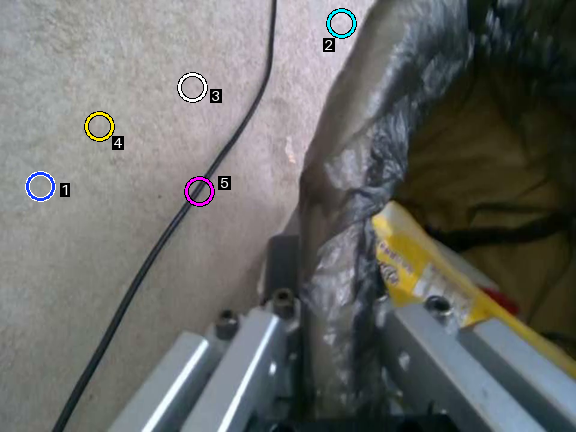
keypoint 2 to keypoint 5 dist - 15.2 inches.
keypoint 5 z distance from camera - 12.6 inches.
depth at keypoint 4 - 10.7 inches.
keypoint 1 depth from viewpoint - 9.4 inches.
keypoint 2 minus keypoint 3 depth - 7.9 inches.
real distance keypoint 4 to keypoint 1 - 2.5 inches.
